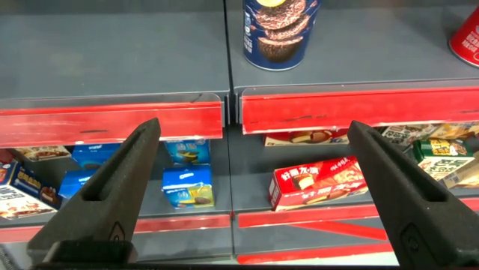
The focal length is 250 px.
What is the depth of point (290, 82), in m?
0.23
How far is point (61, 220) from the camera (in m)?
0.07
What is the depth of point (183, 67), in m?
0.25
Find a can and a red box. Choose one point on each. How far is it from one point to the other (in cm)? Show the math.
Can: pixel (280, 19), depth ≈ 20.2 cm
Red box: pixel (310, 184), depth ≈ 47.5 cm
Gap across the image ≈ 21.7 cm
Depth gap = 47.5 − 20.2 = 27.3 cm
Total distance = √(gap across the image² + depth gap²) = √(21.7² + 27.3²) = 34.9 cm
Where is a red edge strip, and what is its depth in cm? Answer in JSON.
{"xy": [215, 221], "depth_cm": 53.7}
